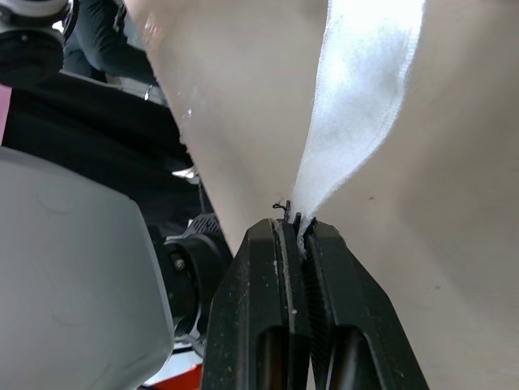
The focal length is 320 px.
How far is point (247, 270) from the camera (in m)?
0.066
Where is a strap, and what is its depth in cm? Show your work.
Pixel: (365, 97)
Edges: (313, 109), (392, 124)
Apparent size = sqrt((392 - 313)^2 + (124 - 109)^2) = 80 px
Actual size: about 1.9 cm
Distance = focal length * actual size / apparent size = 320 * 1.9 / 80 = 7.6 cm
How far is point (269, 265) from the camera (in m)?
0.067
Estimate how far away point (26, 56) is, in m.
0.242
